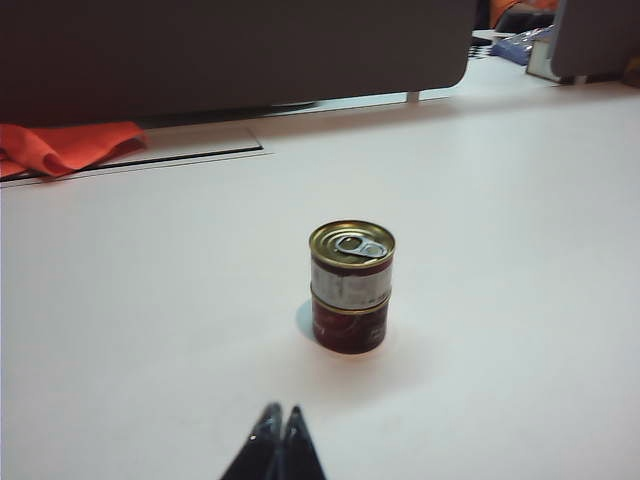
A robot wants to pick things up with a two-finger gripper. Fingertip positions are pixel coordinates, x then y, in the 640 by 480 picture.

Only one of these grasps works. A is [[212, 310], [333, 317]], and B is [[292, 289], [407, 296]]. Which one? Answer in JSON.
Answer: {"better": "B", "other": "slips"}

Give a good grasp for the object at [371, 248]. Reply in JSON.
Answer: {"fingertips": [[293, 276], [409, 282]]}

